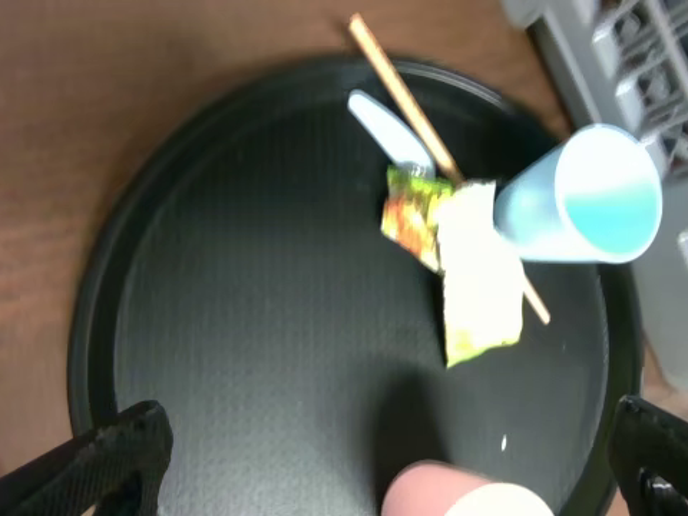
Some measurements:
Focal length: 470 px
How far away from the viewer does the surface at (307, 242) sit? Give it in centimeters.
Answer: The surface at (307, 242) sits 28.6 cm from the camera.
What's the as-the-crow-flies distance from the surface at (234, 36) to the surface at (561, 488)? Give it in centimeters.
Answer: The 3D distance between the surface at (234, 36) and the surface at (561, 488) comes to 36.9 cm.
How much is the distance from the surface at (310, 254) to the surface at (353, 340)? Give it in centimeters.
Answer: The surface at (310, 254) and the surface at (353, 340) sit about 5.9 cm from each other.
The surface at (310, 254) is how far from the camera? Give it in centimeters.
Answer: From the look of it, the surface at (310, 254) is 28.6 cm from the camera.
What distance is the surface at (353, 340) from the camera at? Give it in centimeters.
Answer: Relative to the camera, the surface at (353, 340) sits at a depth of 28.6 cm.
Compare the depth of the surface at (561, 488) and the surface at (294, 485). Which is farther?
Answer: Comparing the surface at (294, 485) and the surface at (561, 488), the more distant object is the surface at (561, 488).
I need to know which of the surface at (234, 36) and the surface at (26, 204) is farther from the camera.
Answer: Checking the surface at (234, 36) against the surface at (26, 204), the farther from the camera turns out to be the surface at (234, 36).
